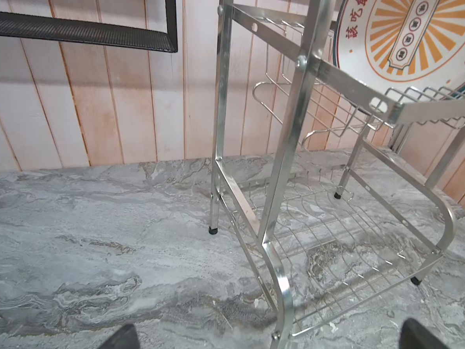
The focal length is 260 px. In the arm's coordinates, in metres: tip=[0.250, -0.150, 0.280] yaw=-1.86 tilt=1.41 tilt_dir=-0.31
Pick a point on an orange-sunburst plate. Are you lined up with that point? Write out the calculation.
Orange-sunburst plate: at (425, 13)
Spot straight below the gripper: below the picture
Gap right in the picture ≈ 0.149 m
Gap up in the picture ≈ 0.263 m
Picture right, in the arm's axes = (cos(yaw), sin(yaw)) = (cos(-1.86), sin(-1.86)) = (-0.285, -0.958)
Picture up, in the arm's axes = (-sin(yaw), cos(yaw)) = (0.958, -0.285)
Move = gap right · picture right + gap up · picture up = 0.149 · (-0.285, -0.958) + 0.263 · (0.958, -0.285) = (0.209, -0.218) m
New position = tip + move = (0.250, -0.150) + (0.209, -0.218) = (0.459, -0.368) m
Distance to move = √(0.209² + (-0.218)²) = 0.302 m
Lined up (within 0.02 m)? 0.302 ≥ 0.02, so no
